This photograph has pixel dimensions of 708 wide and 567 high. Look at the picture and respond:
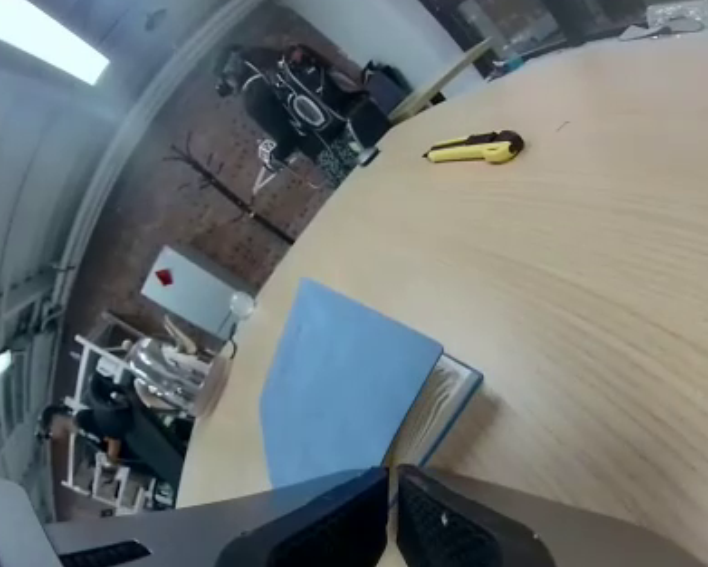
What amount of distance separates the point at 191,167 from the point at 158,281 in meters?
1.283

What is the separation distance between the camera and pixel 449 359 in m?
0.122

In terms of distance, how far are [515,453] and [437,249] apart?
0.148 metres

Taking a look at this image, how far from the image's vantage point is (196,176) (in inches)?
112.24

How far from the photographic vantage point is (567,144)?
0.484 feet

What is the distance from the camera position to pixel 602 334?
0.075 metres

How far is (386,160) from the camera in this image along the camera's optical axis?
518mm

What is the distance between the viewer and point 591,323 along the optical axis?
0.263 feet

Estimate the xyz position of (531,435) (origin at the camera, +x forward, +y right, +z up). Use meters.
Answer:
(0.074, 0.063, -0.052)

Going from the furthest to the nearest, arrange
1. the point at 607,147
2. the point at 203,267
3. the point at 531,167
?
the point at 203,267
the point at 531,167
the point at 607,147

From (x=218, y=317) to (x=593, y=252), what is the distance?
120.24 inches

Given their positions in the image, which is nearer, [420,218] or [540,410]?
[540,410]

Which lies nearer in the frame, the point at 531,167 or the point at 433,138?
the point at 531,167

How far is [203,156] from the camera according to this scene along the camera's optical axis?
110.58 inches

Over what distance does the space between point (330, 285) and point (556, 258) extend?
0.831 feet

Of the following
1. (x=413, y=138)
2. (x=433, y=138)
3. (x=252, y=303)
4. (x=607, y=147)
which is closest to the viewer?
(x=607, y=147)

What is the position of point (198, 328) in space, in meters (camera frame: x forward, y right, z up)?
(2.842, -1.743, -0.448)

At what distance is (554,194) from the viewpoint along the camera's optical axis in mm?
133

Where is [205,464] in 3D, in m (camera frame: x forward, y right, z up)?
(0.362, -0.255, -0.283)

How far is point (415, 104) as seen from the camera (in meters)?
1.113

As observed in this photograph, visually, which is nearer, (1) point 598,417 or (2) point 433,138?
(1) point 598,417

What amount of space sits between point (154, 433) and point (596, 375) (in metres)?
0.913

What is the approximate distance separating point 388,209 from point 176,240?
11.112 feet
